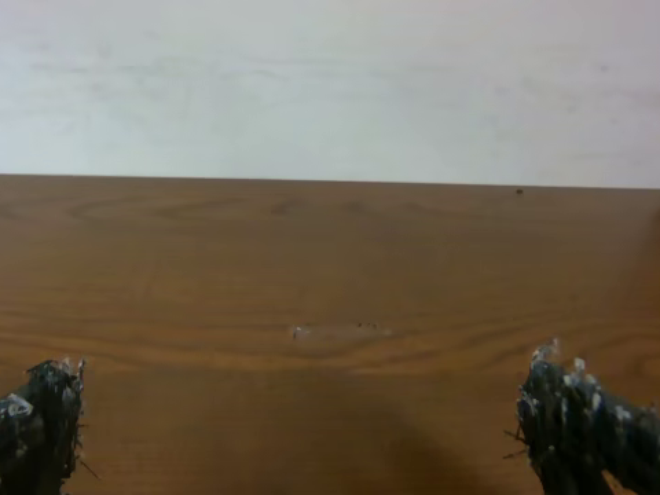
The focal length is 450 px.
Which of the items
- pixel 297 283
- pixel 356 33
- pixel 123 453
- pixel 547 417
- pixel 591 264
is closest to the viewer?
pixel 547 417

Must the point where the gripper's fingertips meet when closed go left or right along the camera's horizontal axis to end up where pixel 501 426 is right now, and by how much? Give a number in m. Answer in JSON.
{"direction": "right", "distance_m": 0.119}

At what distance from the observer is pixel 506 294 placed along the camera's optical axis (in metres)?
0.427

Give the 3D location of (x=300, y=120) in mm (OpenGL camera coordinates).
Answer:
(-39, 165, -576)

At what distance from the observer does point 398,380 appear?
326 millimetres

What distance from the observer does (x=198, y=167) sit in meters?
0.595

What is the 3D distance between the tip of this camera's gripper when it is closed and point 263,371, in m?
0.235

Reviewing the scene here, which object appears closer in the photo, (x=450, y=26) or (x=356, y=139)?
(x=450, y=26)

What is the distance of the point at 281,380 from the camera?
0.315 meters

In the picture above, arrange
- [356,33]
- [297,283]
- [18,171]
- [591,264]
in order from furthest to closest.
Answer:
[18,171] → [356,33] → [591,264] → [297,283]

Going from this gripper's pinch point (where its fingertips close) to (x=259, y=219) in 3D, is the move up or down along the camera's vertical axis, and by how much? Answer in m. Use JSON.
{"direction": "up", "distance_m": 0.067}

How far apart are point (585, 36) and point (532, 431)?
60.7 cm

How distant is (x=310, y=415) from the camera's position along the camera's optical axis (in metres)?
0.291

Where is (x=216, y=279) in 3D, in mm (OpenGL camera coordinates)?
(-106, -30, -409)

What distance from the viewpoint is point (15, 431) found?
2.77 inches

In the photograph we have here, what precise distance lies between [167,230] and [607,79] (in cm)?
57.0

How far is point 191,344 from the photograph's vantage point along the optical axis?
0.335 m

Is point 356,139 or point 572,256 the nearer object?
point 572,256

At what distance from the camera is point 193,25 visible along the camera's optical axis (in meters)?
0.506

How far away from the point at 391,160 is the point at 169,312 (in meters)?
0.375

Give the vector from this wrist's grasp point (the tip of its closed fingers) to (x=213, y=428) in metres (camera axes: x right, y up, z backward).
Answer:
(-0.065, -0.080, -0.182)

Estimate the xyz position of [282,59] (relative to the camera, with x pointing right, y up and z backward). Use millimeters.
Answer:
(-58, 228, -536)

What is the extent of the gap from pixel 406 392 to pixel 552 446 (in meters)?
0.237

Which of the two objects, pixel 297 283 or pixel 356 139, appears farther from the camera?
pixel 356 139

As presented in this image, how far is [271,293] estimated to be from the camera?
0.398 metres

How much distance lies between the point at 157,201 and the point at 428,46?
0.379 metres

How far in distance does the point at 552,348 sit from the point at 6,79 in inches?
25.97
